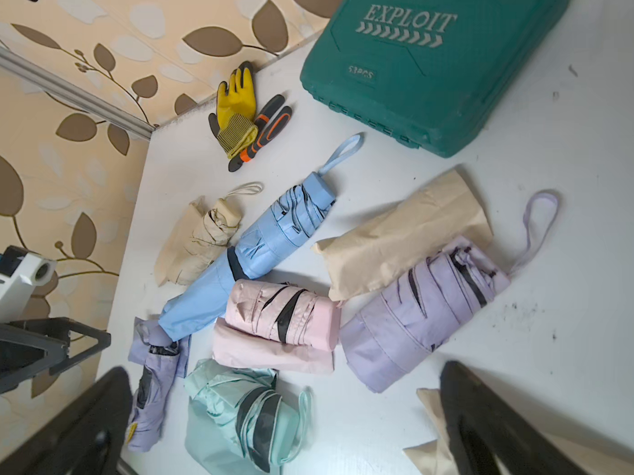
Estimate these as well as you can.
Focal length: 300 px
My fingers vs the blue umbrella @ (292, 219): how far apart, left to right in cm? Answer: 1.8 centimeters to the right
How deep is the blue umbrella relative to the fingertips, in the gripper's pointing direction in cm? Answer: 29.4 centimeters
